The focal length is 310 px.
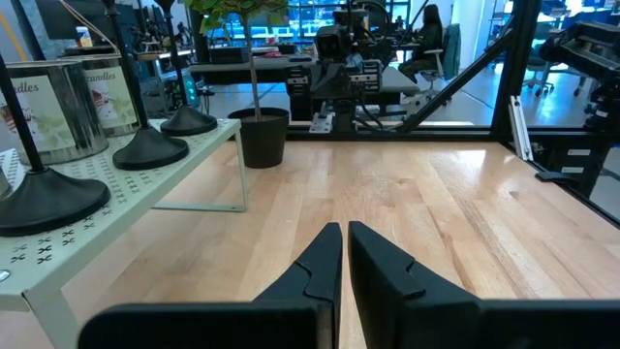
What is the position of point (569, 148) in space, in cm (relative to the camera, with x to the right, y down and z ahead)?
(59.6, -6.8, 72.1)

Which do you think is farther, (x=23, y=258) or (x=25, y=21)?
(x=25, y=21)

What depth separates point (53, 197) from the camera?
205 mm

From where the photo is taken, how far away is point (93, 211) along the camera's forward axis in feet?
0.717

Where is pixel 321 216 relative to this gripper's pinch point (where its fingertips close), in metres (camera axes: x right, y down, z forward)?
(0.003, 0.038, 0.354)

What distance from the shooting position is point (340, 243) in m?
0.087

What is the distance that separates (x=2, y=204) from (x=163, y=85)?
399.9 centimetres

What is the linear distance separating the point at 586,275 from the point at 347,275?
0.866 ft

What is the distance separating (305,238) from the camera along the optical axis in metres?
0.414

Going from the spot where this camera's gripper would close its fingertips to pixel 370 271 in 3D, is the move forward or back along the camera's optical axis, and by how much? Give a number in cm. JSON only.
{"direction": "back", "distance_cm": 3.2}

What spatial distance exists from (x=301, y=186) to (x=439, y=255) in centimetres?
25.9

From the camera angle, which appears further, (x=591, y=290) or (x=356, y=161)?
(x=356, y=161)

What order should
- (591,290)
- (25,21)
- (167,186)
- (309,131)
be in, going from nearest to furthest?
(167,186) → (591,290) → (309,131) → (25,21)

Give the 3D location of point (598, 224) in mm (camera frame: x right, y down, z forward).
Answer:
(396, 64, 431)

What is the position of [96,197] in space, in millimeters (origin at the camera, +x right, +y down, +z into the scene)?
(-154, 14, 222)

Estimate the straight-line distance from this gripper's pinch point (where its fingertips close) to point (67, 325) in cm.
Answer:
17.4

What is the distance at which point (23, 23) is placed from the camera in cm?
326.0

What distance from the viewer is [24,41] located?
10.771 ft

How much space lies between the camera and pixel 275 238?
415mm

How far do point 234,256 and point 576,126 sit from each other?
0.862 metres

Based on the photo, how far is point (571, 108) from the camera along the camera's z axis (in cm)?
348.8

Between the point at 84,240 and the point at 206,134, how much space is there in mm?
210

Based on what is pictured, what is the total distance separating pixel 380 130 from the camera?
2.549ft

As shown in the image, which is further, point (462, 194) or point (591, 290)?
point (462, 194)

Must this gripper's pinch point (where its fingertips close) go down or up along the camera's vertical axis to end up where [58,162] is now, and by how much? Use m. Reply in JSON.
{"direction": "up", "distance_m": 0.034}

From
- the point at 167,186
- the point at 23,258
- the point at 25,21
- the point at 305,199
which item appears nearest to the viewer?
the point at 23,258

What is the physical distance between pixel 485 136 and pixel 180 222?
2.298 feet
